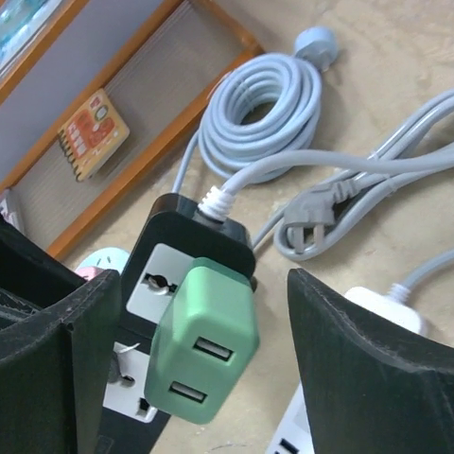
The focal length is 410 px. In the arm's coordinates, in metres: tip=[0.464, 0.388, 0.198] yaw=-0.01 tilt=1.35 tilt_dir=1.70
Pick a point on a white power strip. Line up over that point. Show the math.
White power strip: at (288, 432)
Spot straight below the gripper: (203, 275)
Gap right in the picture ≈ -0.032 m (measured in the arm's xy plane; from this camera angle, the point appears right of the landing spot)
Gap up in the picture ≈ -0.057 m
Picture right, in the arm's axes = (cos(yaw), sin(yaw)) = (cos(-0.01), sin(-0.01)) = (1.000, -0.010)
Picture up, in the arm's axes = (-sin(yaw), cos(yaw)) = (0.010, 1.000)
Move = gap right * picture right + gap up * picture up = -0.032 * (1.000, -0.010) + (-0.057) * (0.010, 1.000) = (-0.033, -0.057) m
Goal = tip + move = (0.464, 0.388) + (-0.033, -0.057) = (0.431, 0.331) m
Distance to move = sqrt((-0.033)^2 + (-0.057)^2) = 0.066 m
Lined up already (within 0.02 m)? 0.066 >= 0.02, so no
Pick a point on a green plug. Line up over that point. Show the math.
Green plug: at (204, 345)
Spot straight below the gripper: (203, 275)
Gap right in the picture ≈ 0.008 m
Gap up in the picture ≈ -0.027 m
Picture right, in the arm's axes = (cos(yaw), sin(yaw)) = (cos(-0.01), sin(-0.01)) = (1.000, -0.010)
Picture up, in the arm's axes = (-sin(yaw), cos(yaw)) = (0.010, 1.000)
Move = gap right * picture right + gap up * picture up = 0.008 * (1.000, -0.010) + (-0.027) * (0.010, 1.000) = (0.008, -0.027) m
Goal = tip + move = (0.464, 0.388) + (0.008, -0.027) = (0.472, 0.361) m
Distance to move = sqrt(0.008^2 + (-0.027)^2) = 0.028 m
Lined up already (within 0.02 m)? 0.028 >= 0.02, so no
